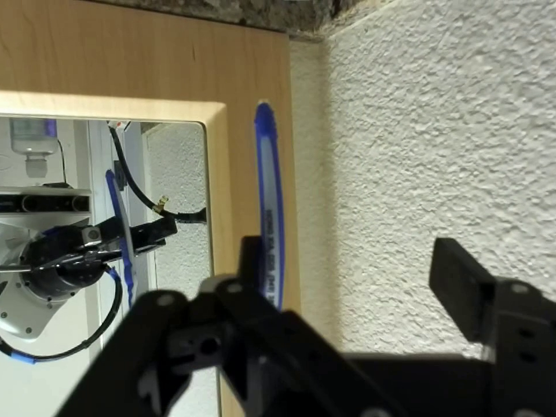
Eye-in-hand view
distance camera the surface at x=458, y=185
=> 25.0 centimetres
What margin of depth does the surface at x=13, y=399 have over the surface at x=388, y=123?
=> 130.4 centimetres
From this vantage point, how far off is the surface at x=226, y=245?
=> 28.8 centimetres
